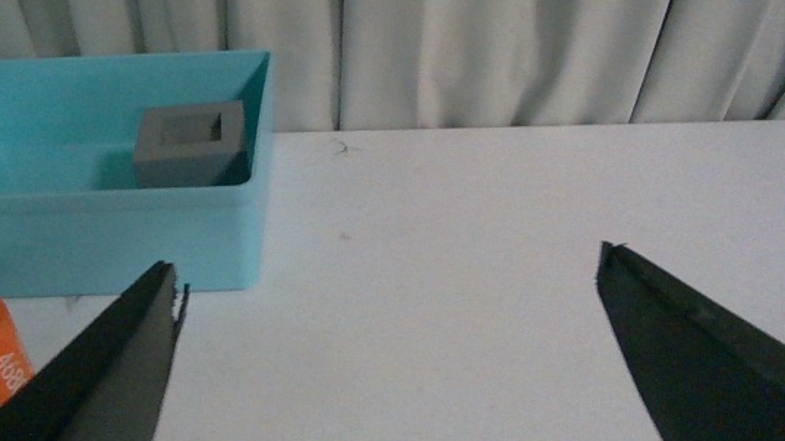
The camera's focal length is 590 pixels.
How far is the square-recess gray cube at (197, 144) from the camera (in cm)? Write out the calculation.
Physical size ≈ 8.7 cm
Edge pixels: (135, 150), (245, 141)
Apparent size = √((245 − 135)² + (150 − 141)²) = 110 px
Depth = focal length × physical size / apparent size = 590 × 8.7 / 110 = 46.7 cm
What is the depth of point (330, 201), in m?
0.535
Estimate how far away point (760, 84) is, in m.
0.610
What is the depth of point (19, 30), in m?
0.577
